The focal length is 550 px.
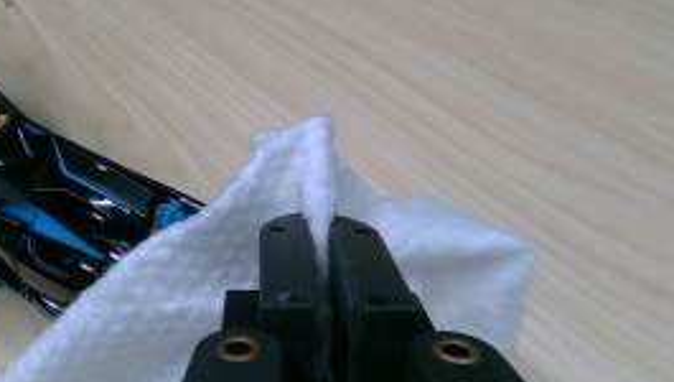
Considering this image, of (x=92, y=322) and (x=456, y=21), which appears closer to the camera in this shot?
(x=92, y=322)

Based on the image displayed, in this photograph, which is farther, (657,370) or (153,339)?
(657,370)

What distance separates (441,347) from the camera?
7.1cm

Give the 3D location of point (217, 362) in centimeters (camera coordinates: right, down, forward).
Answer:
(-1.4, 2.0, 6.4)

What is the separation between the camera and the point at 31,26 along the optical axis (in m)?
0.283

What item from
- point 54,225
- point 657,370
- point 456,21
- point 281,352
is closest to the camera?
point 281,352

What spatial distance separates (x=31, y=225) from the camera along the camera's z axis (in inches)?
5.49

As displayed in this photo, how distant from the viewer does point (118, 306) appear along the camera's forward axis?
10.9 cm

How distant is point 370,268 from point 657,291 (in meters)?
0.154

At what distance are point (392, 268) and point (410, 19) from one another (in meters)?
0.240

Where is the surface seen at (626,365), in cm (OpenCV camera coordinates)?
(8.8, 5.4, 18.0)

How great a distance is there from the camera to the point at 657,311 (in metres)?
0.193

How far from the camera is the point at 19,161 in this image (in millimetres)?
143

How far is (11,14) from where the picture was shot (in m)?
0.291

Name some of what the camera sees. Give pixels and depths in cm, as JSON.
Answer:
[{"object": "folded white wipe", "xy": [166, 296], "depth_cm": 11.3}]

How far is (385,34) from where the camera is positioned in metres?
0.291

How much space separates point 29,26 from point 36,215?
0.191 metres

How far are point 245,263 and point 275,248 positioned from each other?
32 millimetres
